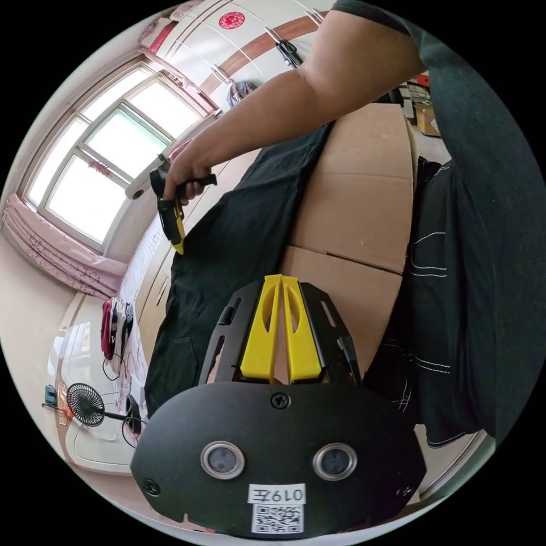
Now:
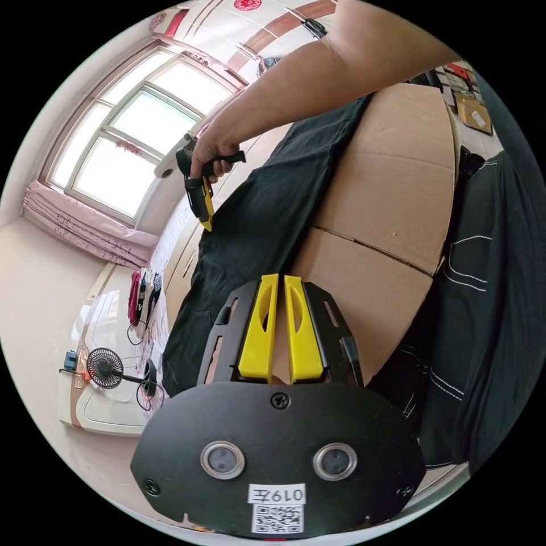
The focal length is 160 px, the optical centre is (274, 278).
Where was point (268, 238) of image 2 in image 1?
[244, 259]
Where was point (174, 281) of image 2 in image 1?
[148, 310]
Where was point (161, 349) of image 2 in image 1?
[140, 383]
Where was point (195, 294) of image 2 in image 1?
[171, 321]
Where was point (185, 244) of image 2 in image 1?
[157, 270]
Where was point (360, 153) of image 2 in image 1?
[326, 174]
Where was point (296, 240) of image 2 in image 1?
[271, 258]
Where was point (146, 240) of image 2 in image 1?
[115, 268]
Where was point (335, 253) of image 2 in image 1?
[311, 267]
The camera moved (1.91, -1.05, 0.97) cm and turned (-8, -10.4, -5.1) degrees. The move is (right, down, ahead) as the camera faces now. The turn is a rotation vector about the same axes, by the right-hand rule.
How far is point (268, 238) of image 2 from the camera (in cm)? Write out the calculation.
Match in image 1: (244, 259)
Lens distortion: small
With the camera's turn undone = (244, 259) rotated by (8, 10.4, 5.1) degrees = (276, 235)
Shift in x = 276 - 268 = 8 px, too small to triangulate
Depth by eye ≈ 40.6 cm
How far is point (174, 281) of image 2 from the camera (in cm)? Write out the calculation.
Match in image 1: (148, 310)
Lens distortion: too large to triangulate
Depth by eye ≈ 94.3 cm
